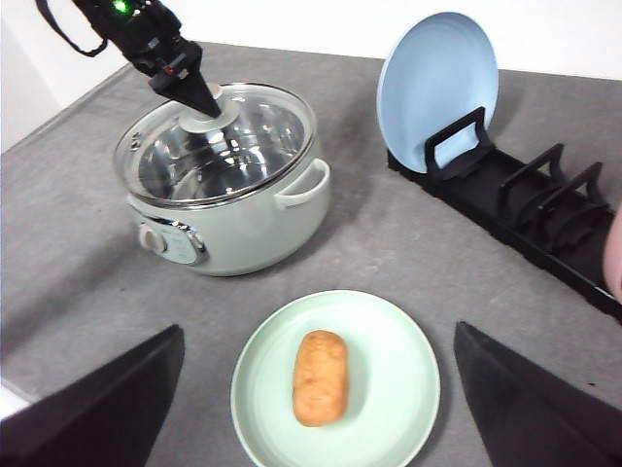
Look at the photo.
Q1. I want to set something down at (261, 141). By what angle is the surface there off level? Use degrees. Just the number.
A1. 64

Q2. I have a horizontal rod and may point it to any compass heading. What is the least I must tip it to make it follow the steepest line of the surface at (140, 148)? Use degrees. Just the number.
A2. 42

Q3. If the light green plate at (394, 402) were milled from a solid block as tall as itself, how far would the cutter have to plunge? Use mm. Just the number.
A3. 17

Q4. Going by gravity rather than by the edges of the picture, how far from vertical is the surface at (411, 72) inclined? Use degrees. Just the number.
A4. 9

